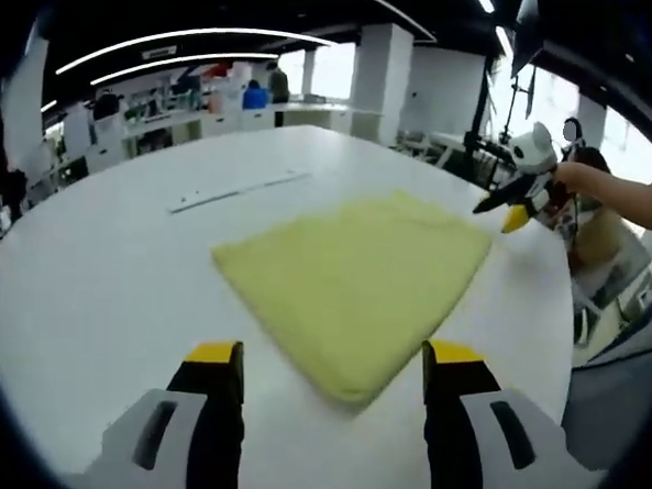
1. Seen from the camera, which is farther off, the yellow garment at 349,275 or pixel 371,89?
Looks like pixel 371,89.
